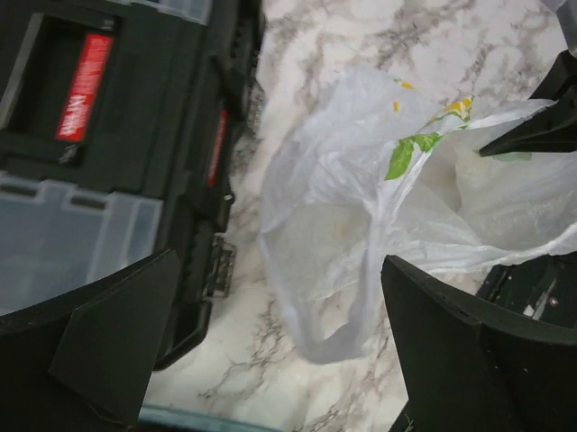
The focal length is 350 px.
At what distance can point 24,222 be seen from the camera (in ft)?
0.772

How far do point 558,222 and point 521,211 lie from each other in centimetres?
3.3

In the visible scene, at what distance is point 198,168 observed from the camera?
29.7 cm

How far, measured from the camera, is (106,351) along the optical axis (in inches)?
3.65

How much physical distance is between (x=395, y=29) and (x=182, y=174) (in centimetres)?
48.2

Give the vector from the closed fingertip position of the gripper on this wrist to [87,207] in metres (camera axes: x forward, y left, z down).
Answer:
(0.095, 0.135, -0.028)

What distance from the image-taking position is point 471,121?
291 millimetres

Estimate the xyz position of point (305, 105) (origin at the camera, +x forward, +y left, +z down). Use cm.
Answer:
(51.5, -2.1, -16.7)

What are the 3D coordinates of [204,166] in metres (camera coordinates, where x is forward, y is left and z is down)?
(0.311, 0.077, -0.047)

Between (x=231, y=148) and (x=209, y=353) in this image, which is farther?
(x=209, y=353)

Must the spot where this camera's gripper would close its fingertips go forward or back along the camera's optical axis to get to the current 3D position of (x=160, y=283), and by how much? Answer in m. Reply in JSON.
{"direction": "back", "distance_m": 0.020}

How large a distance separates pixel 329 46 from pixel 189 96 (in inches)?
13.66

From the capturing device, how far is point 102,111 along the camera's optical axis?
25.7 cm

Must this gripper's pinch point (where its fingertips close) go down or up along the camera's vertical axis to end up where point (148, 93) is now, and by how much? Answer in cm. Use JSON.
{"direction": "up", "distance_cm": 11.5}

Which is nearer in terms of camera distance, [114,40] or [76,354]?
[76,354]

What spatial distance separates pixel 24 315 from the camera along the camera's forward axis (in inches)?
3.12

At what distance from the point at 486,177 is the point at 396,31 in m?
0.327

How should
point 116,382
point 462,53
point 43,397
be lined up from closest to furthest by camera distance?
point 43,397, point 116,382, point 462,53

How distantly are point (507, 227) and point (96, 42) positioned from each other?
0.411m

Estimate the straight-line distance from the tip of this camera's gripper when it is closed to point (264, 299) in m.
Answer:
0.319

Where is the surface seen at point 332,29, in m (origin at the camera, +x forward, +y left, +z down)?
(0.547, -0.064, -0.299)

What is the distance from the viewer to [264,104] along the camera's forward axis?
50.5cm

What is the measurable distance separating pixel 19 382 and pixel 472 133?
381 millimetres

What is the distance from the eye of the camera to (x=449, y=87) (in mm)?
564

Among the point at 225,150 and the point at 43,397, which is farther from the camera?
the point at 225,150

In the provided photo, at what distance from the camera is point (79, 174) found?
0.247 metres

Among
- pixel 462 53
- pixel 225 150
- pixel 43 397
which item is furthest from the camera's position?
pixel 462 53
